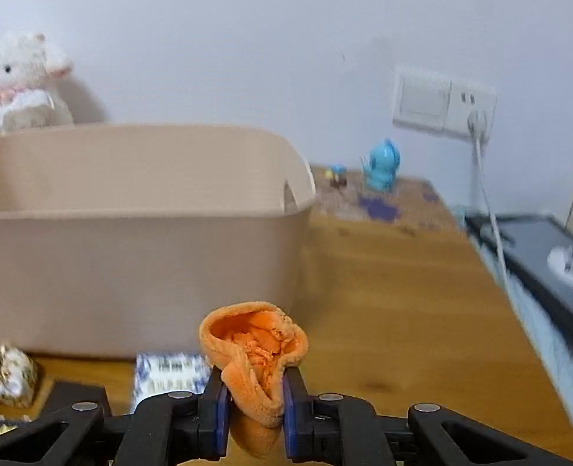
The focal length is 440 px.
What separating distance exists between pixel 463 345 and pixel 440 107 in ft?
1.475

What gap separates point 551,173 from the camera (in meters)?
0.705

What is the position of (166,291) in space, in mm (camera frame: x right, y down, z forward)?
(-69, 33, 246)

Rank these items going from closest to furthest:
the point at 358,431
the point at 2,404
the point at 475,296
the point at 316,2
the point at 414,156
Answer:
the point at 358,431
the point at 2,404
the point at 475,296
the point at 316,2
the point at 414,156

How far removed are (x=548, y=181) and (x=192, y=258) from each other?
0.731 m

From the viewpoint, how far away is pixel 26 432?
6.9cm

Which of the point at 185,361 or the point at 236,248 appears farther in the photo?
the point at 185,361

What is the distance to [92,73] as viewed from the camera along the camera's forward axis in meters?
0.639

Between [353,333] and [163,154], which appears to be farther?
[163,154]

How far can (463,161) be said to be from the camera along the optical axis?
27.72 inches

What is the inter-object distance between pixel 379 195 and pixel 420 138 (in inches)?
6.07

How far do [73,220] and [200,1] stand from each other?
516 mm

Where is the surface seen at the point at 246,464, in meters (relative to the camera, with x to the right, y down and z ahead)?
(-0.022, 0.130, 0.222)

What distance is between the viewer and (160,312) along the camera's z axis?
0.254m

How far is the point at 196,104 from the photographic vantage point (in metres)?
0.670

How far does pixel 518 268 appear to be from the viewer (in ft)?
1.839

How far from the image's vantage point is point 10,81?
20.84 inches

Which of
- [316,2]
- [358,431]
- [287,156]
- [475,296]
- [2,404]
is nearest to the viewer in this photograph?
[358,431]

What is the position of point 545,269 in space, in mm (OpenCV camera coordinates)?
(377, 44, 555)

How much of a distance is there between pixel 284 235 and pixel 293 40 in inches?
18.84

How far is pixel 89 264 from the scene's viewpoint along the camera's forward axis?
0.228m

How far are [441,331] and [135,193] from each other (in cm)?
31.6

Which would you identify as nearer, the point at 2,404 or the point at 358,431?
the point at 358,431
